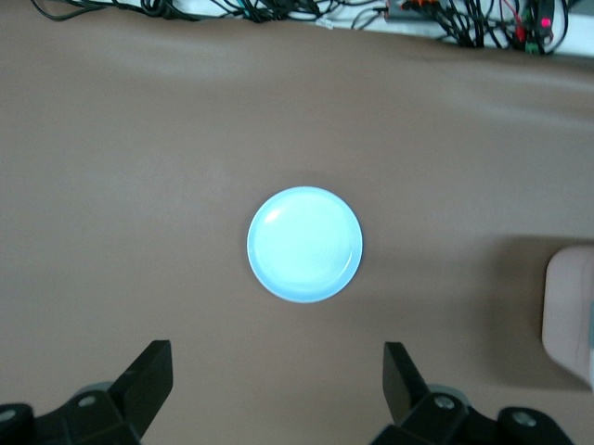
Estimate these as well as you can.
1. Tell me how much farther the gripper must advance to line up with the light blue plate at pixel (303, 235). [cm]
About 43.0 cm.
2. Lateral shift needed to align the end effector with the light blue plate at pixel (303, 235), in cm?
Right by 1.6 cm.
